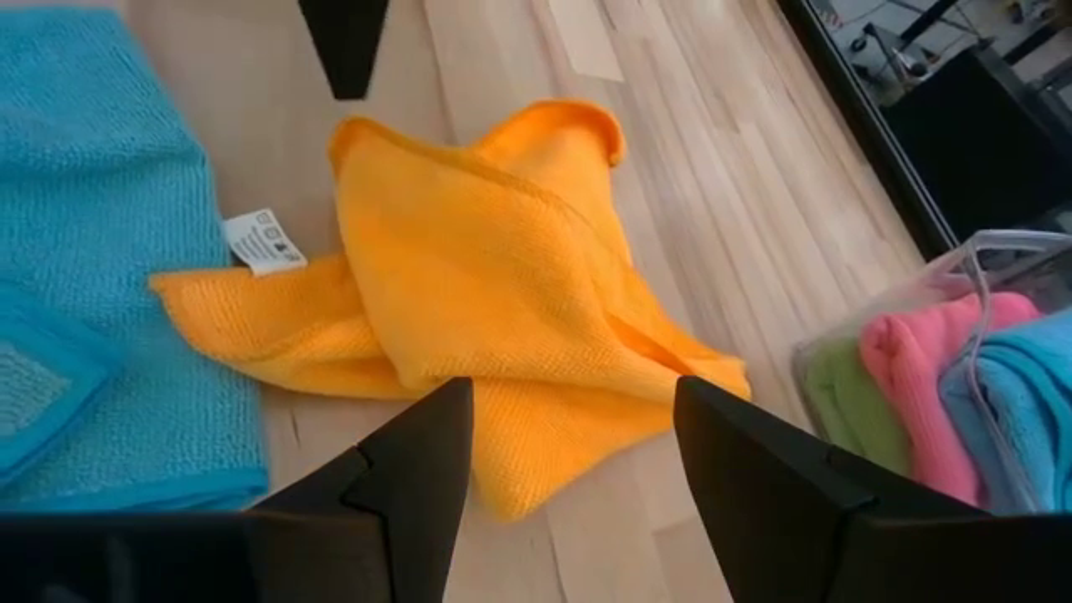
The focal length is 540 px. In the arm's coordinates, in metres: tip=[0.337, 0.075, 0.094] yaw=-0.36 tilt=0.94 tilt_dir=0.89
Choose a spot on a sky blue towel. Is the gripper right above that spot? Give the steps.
Sky blue towel: pixel (61, 360)
Spot straight below the gripper: (442, 493)
Offset right in the image ≈ -0.117 m
Offset up in the image ≈ 0.022 m
Image right, in the arm's axes = (cos(yaw), sin(yaw)) = (cos(-0.36), sin(-0.36)) = (0.936, -0.352)
Image up, in the arm's axes = (-sin(yaw), cos(yaw)) = (0.352, 0.936)
Move = offset right * image right + offset up * image up = -0.117 * (0.936, -0.352) + 0.022 * (0.352, 0.936) = (-0.102, 0.062) m
New position = tip + move = (0.337, 0.075) + (-0.102, 0.062) = (0.235, 0.137) m
Distance to move = sqrt((-0.102)^2 + 0.062^2) = 0.119 m
Lined up (within 0.02 m)? 0.119 >= 0.02, so no
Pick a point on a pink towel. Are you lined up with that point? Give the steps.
Pink towel: pixel (913, 342)
Spot straight below the gripper: (442, 493)
Offset right in the image ≈ 0.211 m
Offset up in the image ≈ 0.074 m
Image right, in the arm's axes = (cos(yaw), sin(yaw)) = (cos(-0.36), sin(-0.36)) = (0.936, -0.352)
Image up, in the arm's axes = (-sin(yaw), cos(yaw)) = (0.352, 0.936)
Move = offset right * image right + offset up * image up = 0.211 * (0.936, -0.352) + 0.074 * (0.352, 0.936) = (0.224, -0.005) m
New position = tip + move = (0.337, 0.075) + (0.224, -0.005) = (0.561, 0.070) m
Distance to move = sqrt(0.224^2 + (-0.005)^2) = 0.224 m
Lined up (within 0.02 m)? 0.224 >= 0.02, so no
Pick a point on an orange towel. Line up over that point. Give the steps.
Orange towel: pixel (481, 285)
Spot straight below the gripper: (442, 493)
Offset right in the image ≈ -0.006 m, after correcting for the viewing angle (in raw pixels, the point is right of the landing spot)
Offset up in the image ≈ 0.056 m
Image right, in the arm's axes = (cos(yaw), sin(yaw)) = (cos(-0.36), sin(-0.36)) = (0.936, -0.352)
Image up, in the arm's axes = (-sin(yaw), cos(yaw)) = (0.352, 0.936)
Move = offset right * image right + offset up * image up = -0.006 * (0.936, -0.352) + 0.056 * (0.352, 0.936) = (0.014, 0.055) m
New position = tip + move = (0.337, 0.075) + (0.014, 0.055) = (0.351, 0.130) m
Distance to move = sqrt(0.014^2 + 0.055^2) = 0.057 m
Lined up before the move (within 0.02 m)? 0.057 >= 0.02, so no
